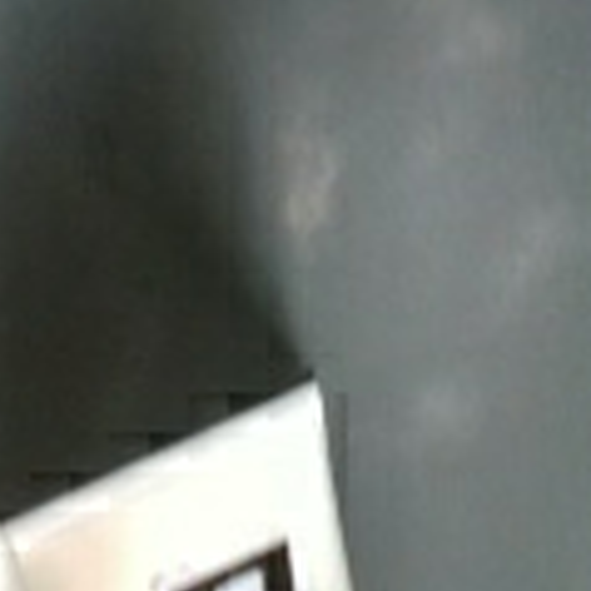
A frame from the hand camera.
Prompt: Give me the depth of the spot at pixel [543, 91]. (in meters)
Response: 0.135 m.

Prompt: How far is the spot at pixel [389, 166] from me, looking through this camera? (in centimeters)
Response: 13.4 cm.

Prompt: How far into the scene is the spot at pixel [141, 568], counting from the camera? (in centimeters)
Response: 13.1 cm.

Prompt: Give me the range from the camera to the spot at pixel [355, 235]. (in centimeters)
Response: 13.7 cm.

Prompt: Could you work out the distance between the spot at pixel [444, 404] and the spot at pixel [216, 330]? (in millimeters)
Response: 46 mm.

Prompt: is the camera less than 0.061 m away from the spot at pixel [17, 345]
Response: No.

